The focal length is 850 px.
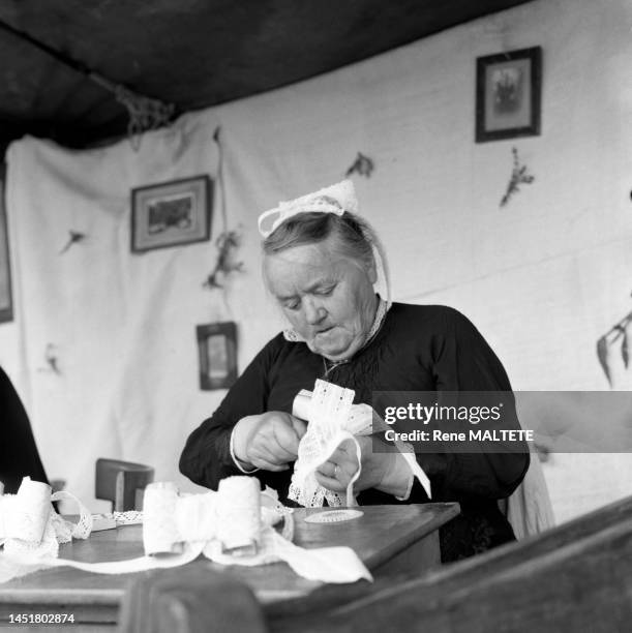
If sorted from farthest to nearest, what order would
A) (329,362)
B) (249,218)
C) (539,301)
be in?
(249,218) → (539,301) → (329,362)

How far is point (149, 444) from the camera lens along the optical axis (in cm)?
453

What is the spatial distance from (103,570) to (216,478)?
104 centimetres

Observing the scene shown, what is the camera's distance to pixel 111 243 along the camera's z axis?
4805 mm

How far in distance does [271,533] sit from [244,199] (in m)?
3.27

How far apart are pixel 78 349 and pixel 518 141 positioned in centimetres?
269

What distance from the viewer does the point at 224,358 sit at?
14.2ft

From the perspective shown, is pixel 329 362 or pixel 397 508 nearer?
pixel 397 508

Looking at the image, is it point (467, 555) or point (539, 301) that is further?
point (539, 301)

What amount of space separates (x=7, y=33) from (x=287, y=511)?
3048mm

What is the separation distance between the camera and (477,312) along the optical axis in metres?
3.54

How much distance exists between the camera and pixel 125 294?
4711 millimetres

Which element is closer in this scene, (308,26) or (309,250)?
(309,250)

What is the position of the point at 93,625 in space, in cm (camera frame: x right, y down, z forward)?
(-29, 41, 112)

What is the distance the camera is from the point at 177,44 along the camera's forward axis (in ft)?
13.0

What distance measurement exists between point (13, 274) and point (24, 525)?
3708 millimetres

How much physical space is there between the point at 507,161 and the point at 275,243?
1562 millimetres

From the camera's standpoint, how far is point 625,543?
583mm

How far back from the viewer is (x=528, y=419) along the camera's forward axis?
3375 millimetres

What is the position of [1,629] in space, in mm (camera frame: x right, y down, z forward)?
(-447, 445, 1202)

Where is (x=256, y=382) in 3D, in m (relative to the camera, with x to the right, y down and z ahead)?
(-0.18, 0.19, 2.48)

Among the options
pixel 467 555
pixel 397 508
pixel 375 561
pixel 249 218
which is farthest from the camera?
pixel 249 218

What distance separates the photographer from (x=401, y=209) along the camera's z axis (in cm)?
381
